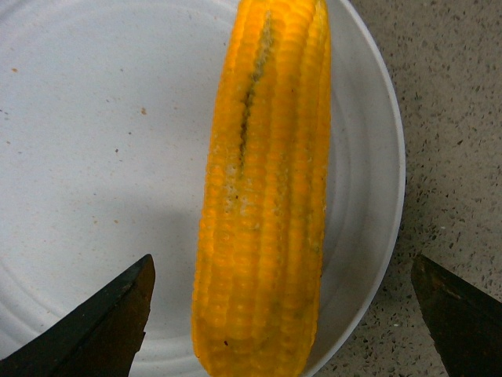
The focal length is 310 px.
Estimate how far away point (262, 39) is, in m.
0.110
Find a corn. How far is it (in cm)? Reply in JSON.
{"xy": [255, 304], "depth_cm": 10.2}
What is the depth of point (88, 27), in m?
0.148
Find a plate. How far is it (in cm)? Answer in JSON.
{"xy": [108, 82], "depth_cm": 14.8}
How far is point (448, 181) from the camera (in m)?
0.155
